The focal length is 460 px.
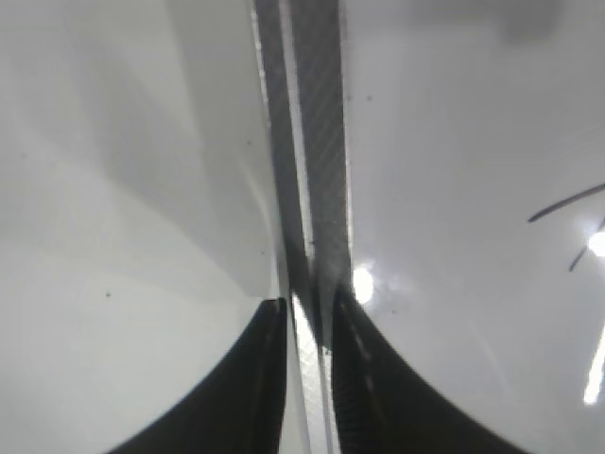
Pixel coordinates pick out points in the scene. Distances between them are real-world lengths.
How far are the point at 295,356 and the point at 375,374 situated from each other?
52mm

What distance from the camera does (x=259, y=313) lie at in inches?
4.19

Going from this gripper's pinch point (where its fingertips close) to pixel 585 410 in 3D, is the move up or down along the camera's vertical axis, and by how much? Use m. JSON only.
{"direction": "down", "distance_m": 0.033}

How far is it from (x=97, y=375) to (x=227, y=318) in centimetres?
4.1

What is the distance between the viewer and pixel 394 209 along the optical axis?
0.354 feet

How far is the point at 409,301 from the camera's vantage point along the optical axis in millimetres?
123

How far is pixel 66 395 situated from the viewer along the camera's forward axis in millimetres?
133

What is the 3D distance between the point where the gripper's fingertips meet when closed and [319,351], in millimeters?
12

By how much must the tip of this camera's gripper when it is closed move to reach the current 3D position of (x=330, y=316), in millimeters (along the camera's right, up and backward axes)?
(5, 7, -5)

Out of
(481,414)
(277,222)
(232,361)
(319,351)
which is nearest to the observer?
(232,361)

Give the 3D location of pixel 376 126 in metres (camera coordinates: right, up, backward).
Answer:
(0.015, 0.018, -0.096)

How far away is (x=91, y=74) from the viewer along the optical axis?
89 mm

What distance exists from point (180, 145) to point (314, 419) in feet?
0.320

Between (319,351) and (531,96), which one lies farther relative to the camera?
(319,351)

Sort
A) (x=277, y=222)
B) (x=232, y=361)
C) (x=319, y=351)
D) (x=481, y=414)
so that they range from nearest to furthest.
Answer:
(x=232, y=361) → (x=277, y=222) → (x=319, y=351) → (x=481, y=414)

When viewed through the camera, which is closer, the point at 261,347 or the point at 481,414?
the point at 261,347

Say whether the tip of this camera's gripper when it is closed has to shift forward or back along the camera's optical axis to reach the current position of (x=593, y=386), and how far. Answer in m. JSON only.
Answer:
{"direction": "forward", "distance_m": 0.034}

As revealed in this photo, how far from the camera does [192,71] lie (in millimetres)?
90

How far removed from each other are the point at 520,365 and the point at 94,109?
0.139m

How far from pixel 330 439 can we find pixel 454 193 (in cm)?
9.4

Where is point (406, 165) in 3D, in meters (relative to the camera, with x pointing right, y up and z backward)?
(0.023, 0.010, -0.102)

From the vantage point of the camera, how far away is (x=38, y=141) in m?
0.095

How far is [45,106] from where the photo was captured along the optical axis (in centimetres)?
9.2

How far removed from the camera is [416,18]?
8.6 centimetres

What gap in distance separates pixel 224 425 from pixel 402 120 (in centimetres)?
6.5

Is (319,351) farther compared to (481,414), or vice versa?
(481,414)

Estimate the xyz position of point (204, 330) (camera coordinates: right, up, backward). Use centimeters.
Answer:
(-2.6, -3.2, -12.5)
